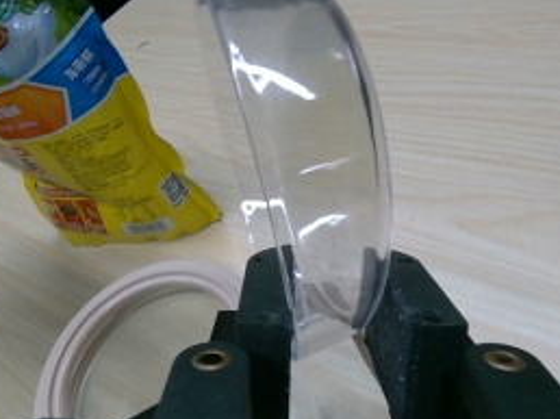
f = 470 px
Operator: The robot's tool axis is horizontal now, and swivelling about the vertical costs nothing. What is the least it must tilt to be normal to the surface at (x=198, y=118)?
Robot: Around 90°
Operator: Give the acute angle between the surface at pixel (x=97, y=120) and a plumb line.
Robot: Around 4°
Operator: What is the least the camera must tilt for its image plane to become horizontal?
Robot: Around 46°
